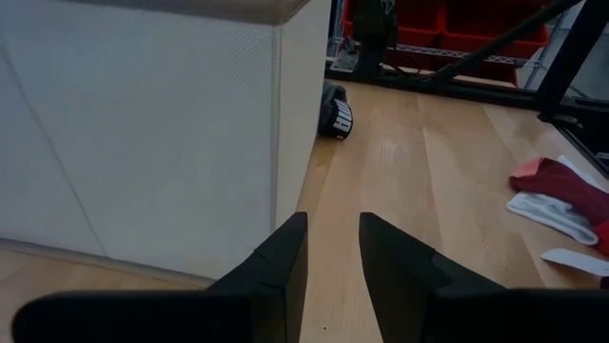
Viewed through the wrist-mounted camera, the tag @ [563, 256] is displaced vertically from the gripper's boresight by 4.6 inches down.
Measured sideways from the fingers, the position of the cloth @ [540, 208] is 9.8 inches right.
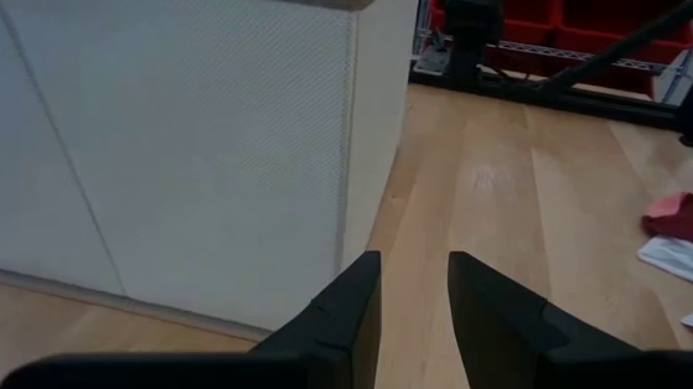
Measured sideways from the fingers, the position of the red garment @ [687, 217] is 10.8 inches right.
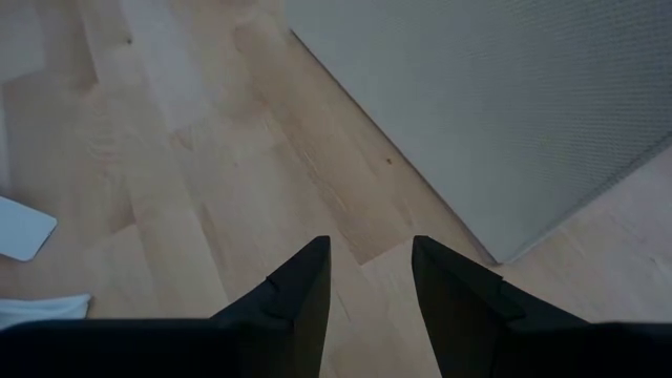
Measured sideways from the fingers, the position of the white garment @ [68, 308] is 7.8 inches left.
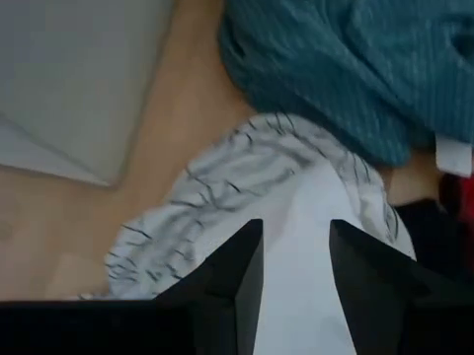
Measured sideways from the fingers, the position of the cloth @ [383, 67] is 2.8 inches right.
